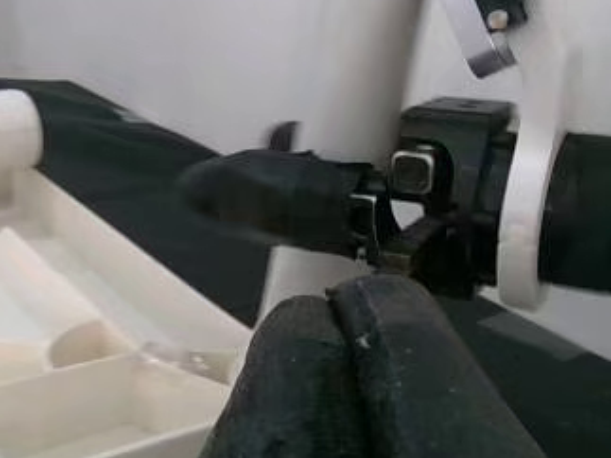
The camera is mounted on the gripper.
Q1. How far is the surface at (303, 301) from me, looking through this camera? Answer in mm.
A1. 88 mm

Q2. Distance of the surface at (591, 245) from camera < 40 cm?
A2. yes

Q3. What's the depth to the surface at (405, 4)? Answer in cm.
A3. 22.4 cm

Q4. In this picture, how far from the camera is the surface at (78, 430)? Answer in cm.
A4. 28.4 cm

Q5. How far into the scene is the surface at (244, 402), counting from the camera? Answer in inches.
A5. 2.9 in

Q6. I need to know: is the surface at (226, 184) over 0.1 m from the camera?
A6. yes

